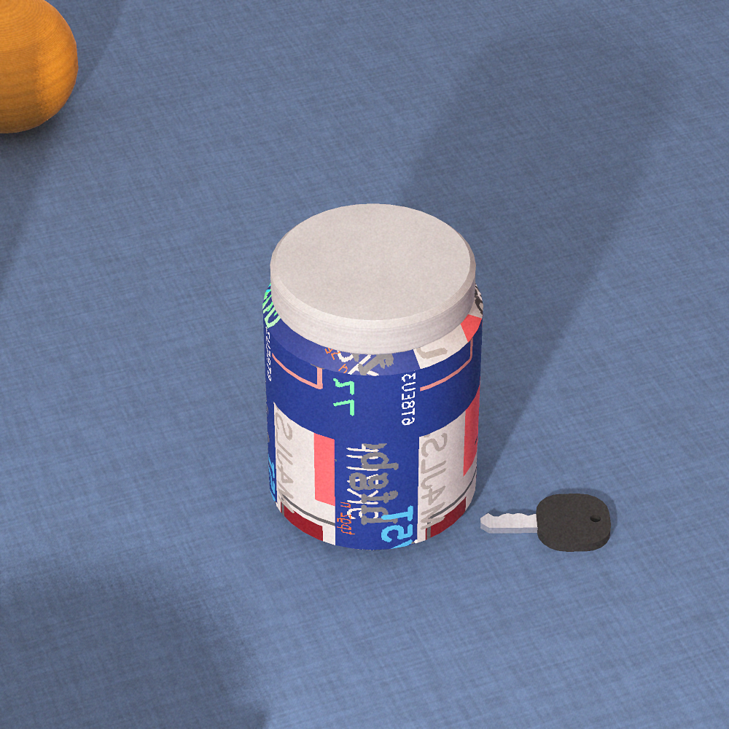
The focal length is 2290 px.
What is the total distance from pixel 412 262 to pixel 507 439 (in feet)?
0.389

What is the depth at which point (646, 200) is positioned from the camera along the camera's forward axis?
101.1cm

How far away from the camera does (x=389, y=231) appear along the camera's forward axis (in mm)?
810

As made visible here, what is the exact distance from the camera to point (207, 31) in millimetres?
1122

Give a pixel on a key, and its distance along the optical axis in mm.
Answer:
(559,523), 845 mm

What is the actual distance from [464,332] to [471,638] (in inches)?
4.25

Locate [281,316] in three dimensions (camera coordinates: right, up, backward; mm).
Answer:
(-29, 17, -792)

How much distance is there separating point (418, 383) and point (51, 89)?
0.315 m

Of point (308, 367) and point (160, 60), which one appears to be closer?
point (308, 367)

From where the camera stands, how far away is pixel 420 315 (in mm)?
773

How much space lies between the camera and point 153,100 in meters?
1.073

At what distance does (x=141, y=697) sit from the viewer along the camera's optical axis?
0.784 m

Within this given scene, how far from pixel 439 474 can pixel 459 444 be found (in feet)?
0.042

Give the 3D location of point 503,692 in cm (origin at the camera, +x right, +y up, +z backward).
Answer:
(4.8, -11.3, -78.5)

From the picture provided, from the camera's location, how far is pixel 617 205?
3.308 ft

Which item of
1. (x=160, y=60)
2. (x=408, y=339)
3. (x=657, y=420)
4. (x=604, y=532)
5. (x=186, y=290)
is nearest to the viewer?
(x=408, y=339)

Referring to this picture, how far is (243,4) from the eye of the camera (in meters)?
1.142

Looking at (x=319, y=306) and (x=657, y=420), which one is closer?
(x=319, y=306)
